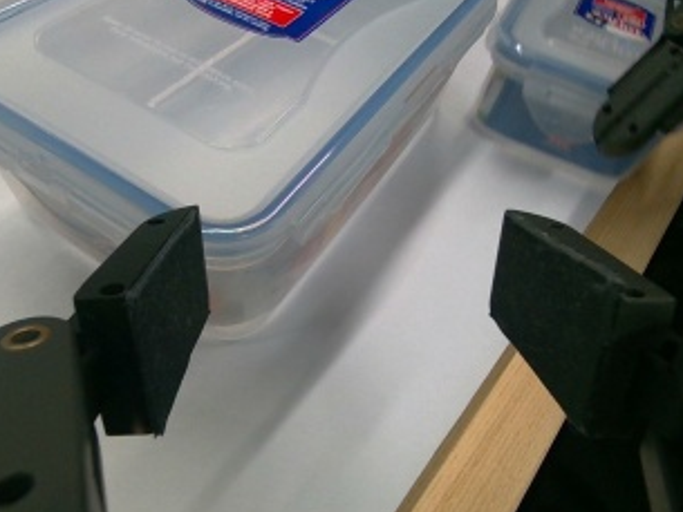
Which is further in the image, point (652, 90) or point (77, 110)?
point (652, 90)

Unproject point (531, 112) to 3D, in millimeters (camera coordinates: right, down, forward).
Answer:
(89, -67, 232)

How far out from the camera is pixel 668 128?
0.616 ft

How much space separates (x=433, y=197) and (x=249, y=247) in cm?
12.9

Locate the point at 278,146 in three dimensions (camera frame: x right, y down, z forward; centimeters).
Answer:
(-1.7, -3.0, 13.2)

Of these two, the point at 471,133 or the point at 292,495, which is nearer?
the point at 292,495

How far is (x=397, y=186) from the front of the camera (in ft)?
0.742

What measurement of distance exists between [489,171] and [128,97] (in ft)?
0.560

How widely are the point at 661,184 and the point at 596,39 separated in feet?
0.313

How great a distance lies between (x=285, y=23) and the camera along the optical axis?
164 mm

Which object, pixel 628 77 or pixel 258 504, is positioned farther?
pixel 628 77

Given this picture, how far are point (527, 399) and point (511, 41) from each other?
148 mm

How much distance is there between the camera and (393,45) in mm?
167

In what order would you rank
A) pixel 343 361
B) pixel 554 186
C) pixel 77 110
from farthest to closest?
1. pixel 554 186
2. pixel 343 361
3. pixel 77 110

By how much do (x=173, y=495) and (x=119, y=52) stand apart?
13.3 centimetres

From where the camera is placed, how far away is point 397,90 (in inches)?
6.12

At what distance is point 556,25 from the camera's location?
0.221 meters

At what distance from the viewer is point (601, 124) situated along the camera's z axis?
0.191 metres

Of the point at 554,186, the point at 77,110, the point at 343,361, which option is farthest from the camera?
the point at 554,186

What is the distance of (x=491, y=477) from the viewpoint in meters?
0.170

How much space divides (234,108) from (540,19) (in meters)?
0.161

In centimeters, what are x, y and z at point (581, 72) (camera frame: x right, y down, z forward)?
(9.9, -7.6, 20.6)

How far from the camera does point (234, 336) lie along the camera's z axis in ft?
0.556
